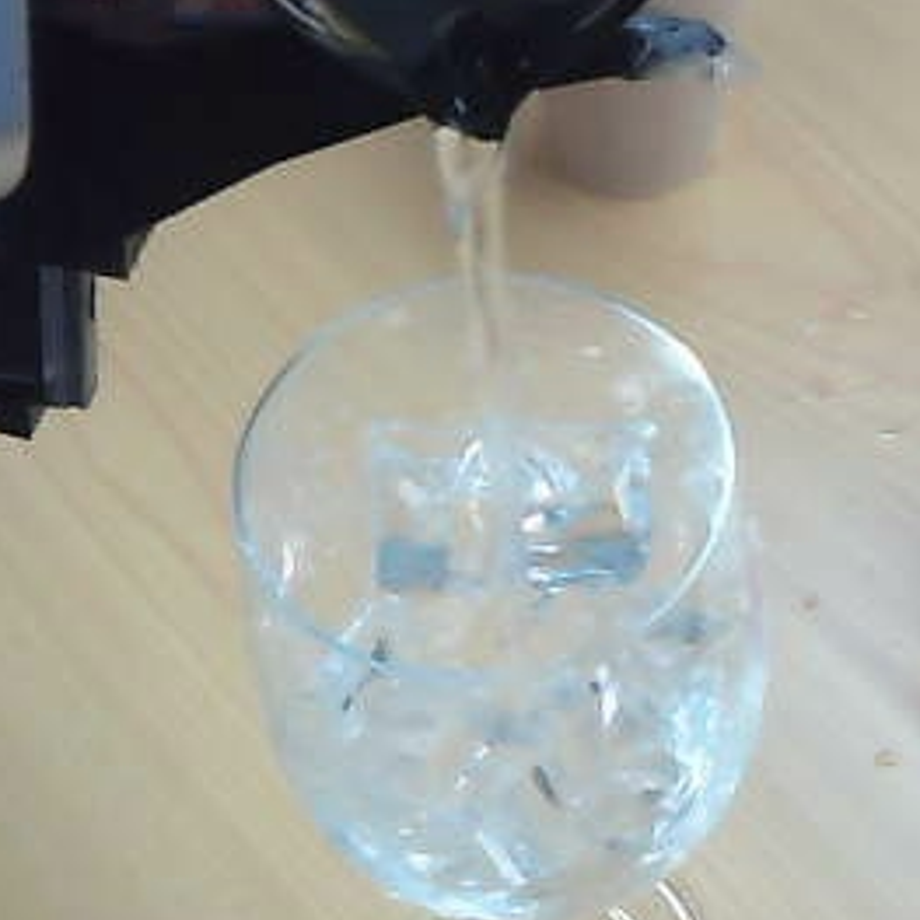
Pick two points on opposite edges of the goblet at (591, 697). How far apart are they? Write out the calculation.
Real span ~ 7.2 cm
Edge pixels: (277, 751), (763, 669)
Apparent span = sqrt((763 - 277)**2 + (751 - 669)**2) = 493 px
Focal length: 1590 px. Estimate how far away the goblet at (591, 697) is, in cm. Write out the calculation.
Depth = focal length * real span / apparent span = 1590 * 7.2 / 493 = 23.2 cm
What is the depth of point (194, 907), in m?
0.390
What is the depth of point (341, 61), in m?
0.188
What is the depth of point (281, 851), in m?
0.396
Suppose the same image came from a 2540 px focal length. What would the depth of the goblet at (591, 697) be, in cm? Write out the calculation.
Depth = focal length * real span / apparent span = 2540 * 7.2 / 493 = 37.1 cm
